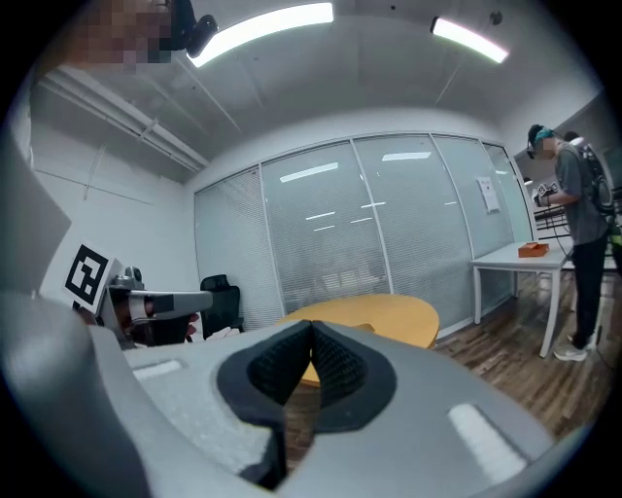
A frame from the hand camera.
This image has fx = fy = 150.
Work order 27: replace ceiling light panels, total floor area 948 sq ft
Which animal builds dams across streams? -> The beaver.
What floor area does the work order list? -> 948 sq ft
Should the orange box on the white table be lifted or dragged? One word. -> Lifted
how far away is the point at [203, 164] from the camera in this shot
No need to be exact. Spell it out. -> one hundred seventy-one centimetres
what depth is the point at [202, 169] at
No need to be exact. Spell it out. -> one hundred seventy-three centimetres
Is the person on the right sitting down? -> No, they're standing.
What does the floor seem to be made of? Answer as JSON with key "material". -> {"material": "wood"}
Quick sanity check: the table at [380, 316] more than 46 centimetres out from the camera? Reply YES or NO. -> YES
